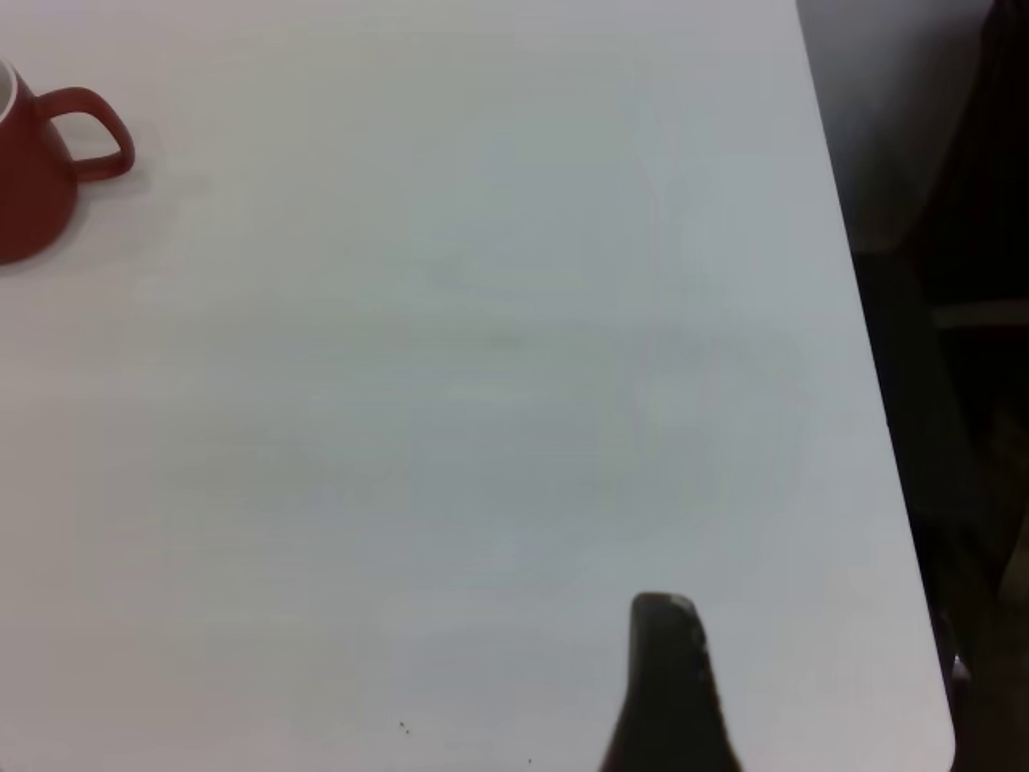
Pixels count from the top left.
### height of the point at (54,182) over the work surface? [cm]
3.2 centimetres

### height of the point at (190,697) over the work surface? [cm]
0.0 centimetres

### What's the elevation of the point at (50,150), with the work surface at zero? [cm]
4.6 centimetres

